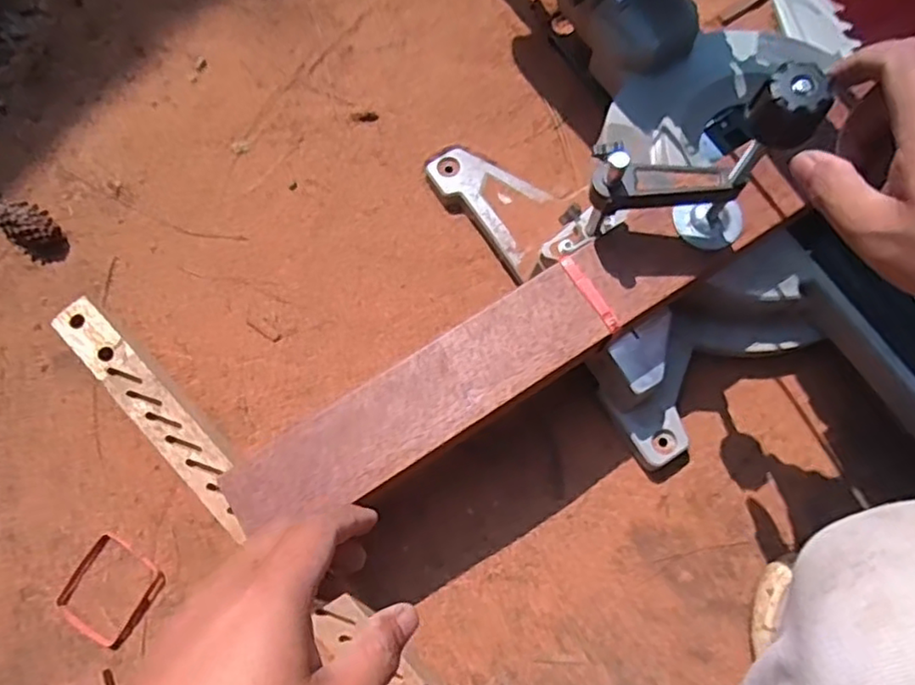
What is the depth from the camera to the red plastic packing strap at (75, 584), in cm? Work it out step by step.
Opposite edges: (138, 552), (80, 633)
Physical size across the view ~ 8.2 cm
Size in pixels = sqrt((138 - 80)**2 + (633 - 552)**2) = 100 px
Focal length ~ 660 px
Distance from the camera = focal length * physical size / size in pixels = 660 * 8.2 / 100 = 54.1 cm
